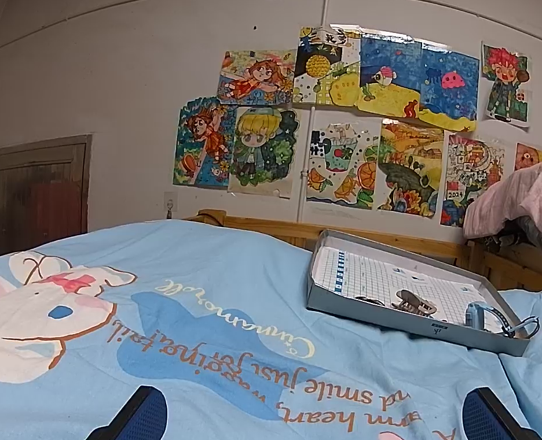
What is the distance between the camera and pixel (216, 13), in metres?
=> 1.4
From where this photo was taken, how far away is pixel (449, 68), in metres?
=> 1.3
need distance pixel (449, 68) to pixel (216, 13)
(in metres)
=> 1.0
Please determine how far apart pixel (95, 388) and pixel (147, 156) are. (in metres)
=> 1.4
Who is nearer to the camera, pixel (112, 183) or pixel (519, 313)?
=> pixel (519, 313)
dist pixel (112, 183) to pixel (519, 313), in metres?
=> 1.6
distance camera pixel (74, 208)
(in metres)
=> 1.6
